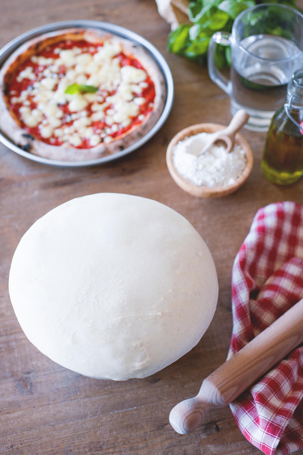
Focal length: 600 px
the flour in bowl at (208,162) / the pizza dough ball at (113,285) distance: 26.4 cm
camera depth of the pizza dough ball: 67.4 cm
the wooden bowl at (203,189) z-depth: 83.2 cm
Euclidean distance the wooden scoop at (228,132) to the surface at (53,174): 26.8 cm
